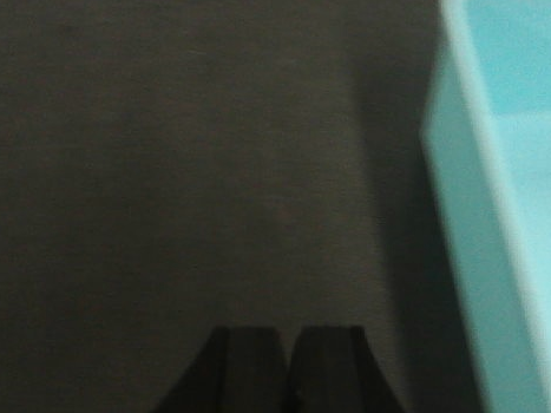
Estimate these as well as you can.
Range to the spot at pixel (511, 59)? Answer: The estimated depth of the spot at pixel (511, 59) from the camera is 28.2 centimeters.
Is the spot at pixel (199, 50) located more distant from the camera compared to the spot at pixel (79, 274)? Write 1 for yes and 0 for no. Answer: 1
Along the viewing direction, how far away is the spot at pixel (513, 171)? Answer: In camera coordinates, the spot at pixel (513, 171) has a depth of 31.5 centimeters.
